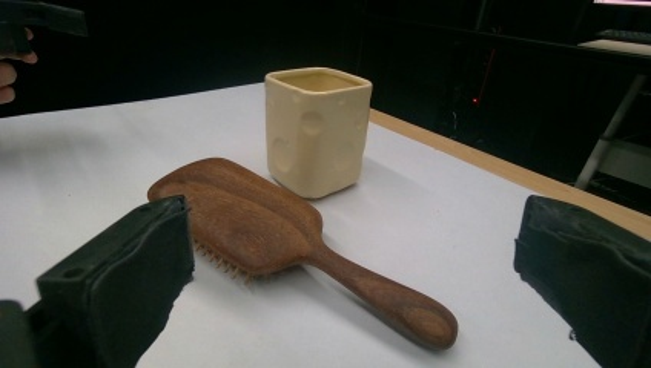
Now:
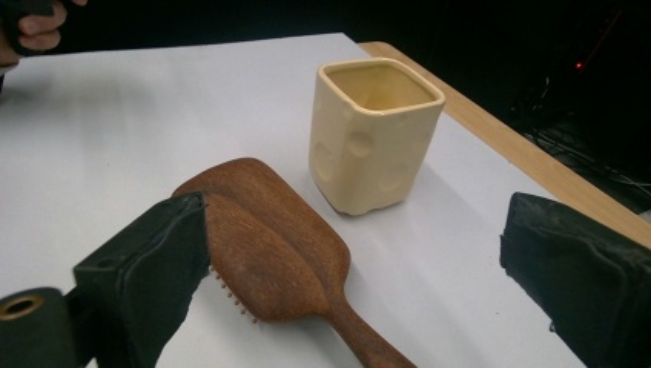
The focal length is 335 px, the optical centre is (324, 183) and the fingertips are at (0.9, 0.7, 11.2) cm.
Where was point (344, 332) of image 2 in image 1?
[328, 268]
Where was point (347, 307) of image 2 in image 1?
[328, 248]
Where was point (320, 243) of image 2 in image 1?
[293, 206]
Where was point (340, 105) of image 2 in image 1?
[289, 94]
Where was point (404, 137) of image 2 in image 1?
[346, 114]
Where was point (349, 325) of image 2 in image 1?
[333, 261]
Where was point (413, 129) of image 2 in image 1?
[352, 108]
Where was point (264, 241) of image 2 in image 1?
[244, 209]
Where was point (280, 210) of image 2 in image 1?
[252, 187]
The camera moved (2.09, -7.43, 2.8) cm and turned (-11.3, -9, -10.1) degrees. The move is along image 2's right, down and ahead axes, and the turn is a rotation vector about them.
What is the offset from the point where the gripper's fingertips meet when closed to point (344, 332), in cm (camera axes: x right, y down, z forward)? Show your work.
Same point in image 1: (328, 268)
Lens distortion: small
With the camera's turn undone = (328, 268) rotated by (11.3, 9, 10.1) degrees = (371, 205)
Shift in y = 205 - 332 = -127 px
Pixels from centre = 205 - 183 = 22 px
Depth = (focal length · move down - pixels from centre · move ahead) / shift = (335 · (-7.43) - 22 · 2.8) / (-127) = (-2489.05 - 61.6) / (-127) = -2550.65 / (-127) = 20.1 cm
Right of the camera = (x - centre x) · depth / focal length = (344 - 324) · 20.1 / 335 = 1.2 cm
Down from the camera = (y - centre y) · depth / focal length = (332 - 183) · 20.1 / 335 = 8.9 cm
From the fingertips = (right, down, depth) - fingertips = (1.2, 8.9, 20.1) - (0.9, 0.7, 11.2) = (0.3, 8.2, 8.9) cm
If I closed now, would that point be between the fingertips? no
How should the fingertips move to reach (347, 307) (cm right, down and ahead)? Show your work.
Same point in image 1: (328, 248)
Lens distortion: small
With the camera's turn undone = (328, 248) rotated by (11.3, 9, 10.1) degrees = (375, 186)
Shift in y = 186 - 307 = -121 px
Pixels from centre = 186 - 183 = 3 px
Depth = (focal length · move down - pixels from centre · move ahead) / shift = (335 · (-7.43) - 3 · 2.8) / (-121) = (-2489.05 - 8.4) / (-121) = -2497.45 / (-121) = 20.6 cm
Right of the camera = (x - centre x) · depth / focal length = (347 - 324) · 20.6 / 335 = 1.4 cm
Down from the camera = (y - centre y) · depth / focal length = (307 - 183) · 20.6 / 335 = 7.6 cm
From the fingertips = (right, down, depth) - fingertips = (1.4, 7.6, 20.6) - (0.9, 0.7, 11.2) = (0.5, 6.9, 9.4) cm
If I closed now, would that point be between the fingertips? no
